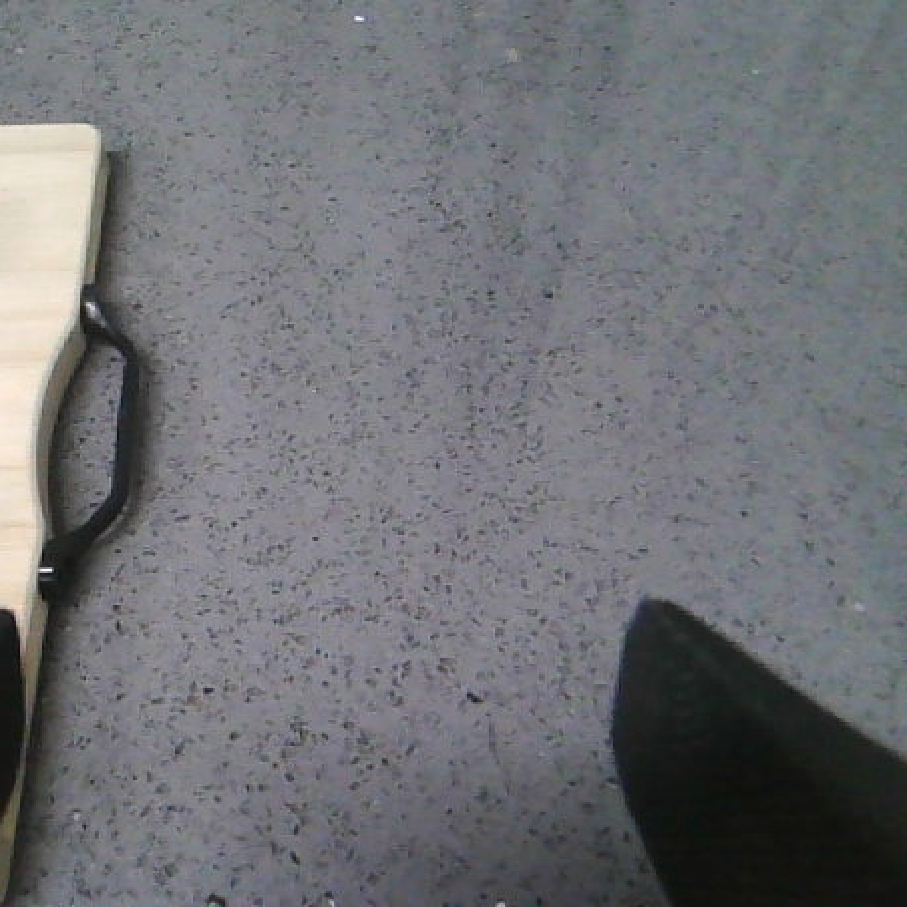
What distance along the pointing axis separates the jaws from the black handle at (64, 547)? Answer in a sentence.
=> In the pointing direction, the distance still to close between the jaws and the black handle at (64, 547) is 0.150 metres.
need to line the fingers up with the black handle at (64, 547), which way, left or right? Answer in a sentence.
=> To center on the black handle at (64, 547), the arm must translate left.
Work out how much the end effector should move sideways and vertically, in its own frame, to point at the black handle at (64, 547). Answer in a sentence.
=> The sideways and vertical offset from the gripper's axis to the black handle at (64, 547) is 0.076 metres to the left and 0.065 metres down.
